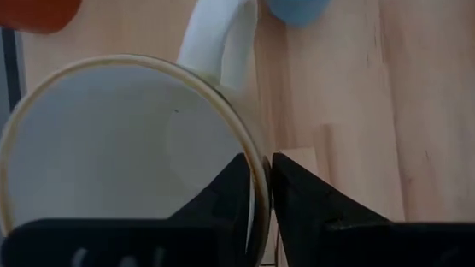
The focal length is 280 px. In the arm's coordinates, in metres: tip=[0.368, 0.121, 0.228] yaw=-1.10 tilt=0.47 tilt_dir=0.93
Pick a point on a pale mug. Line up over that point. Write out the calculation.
Pale mug: at (125, 133)
Going straight down, the gripper lands at: (266, 168)
Offset right in the picture ≈ -0.068 m
Offset up in the picture ≈ 0.014 m
Picture right, in the arm's axes = (cos(yaw), sin(yaw)) = (cos(-1.10), sin(-1.10)) = (0.454, -0.891)
Picture up, in the arm's axes = (-sin(yaw), cos(yaw)) = (0.891, 0.454)
Move = offset right · picture right + offset up · picture up = -0.068 · (0.454, -0.891) + 0.014 · (0.891, 0.454) = (-0.018, 0.067) m
Goal = tip + move = (0.368, 0.121) + (-0.018, 0.067) = (0.350, 0.188) m
Length of the move = √((-0.018)² + 0.067²) = 0.069 m
Lined up already (within 0.02 m)? 0.069 ≥ 0.02, so no
